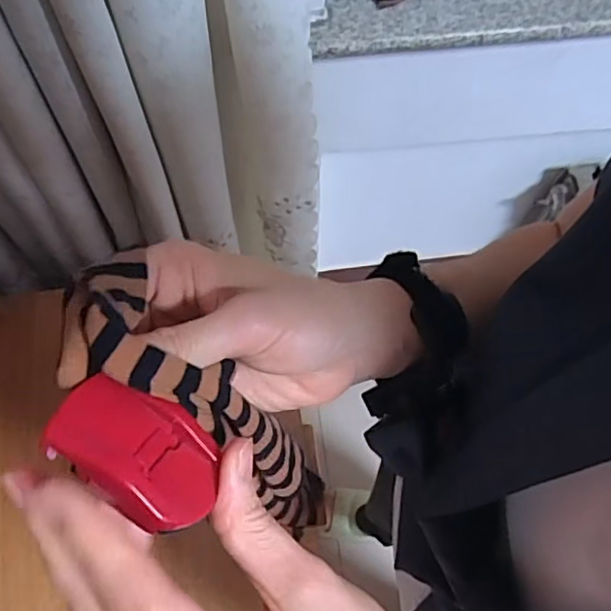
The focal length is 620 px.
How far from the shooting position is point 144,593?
159 millimetres

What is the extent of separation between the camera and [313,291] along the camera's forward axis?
254 mm

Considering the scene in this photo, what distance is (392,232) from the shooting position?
1350 mm

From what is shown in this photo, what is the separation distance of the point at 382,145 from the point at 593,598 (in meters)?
0.796

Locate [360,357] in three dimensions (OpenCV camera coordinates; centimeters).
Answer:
(2.6, 2.5, 27.1)

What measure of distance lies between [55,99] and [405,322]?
41.5 centimetres

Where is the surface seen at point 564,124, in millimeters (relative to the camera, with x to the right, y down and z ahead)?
(389, -263, 925)

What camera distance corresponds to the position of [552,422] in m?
0.244

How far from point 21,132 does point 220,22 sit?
225 mm

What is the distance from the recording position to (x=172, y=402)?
205 mm

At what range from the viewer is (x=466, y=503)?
267 mm

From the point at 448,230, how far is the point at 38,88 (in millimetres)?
978

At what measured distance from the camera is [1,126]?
562 mm

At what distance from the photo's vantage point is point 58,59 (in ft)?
1.685

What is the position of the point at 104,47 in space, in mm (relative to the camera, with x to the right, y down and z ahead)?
(-152, -194, 496)

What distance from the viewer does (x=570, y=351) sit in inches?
9.80
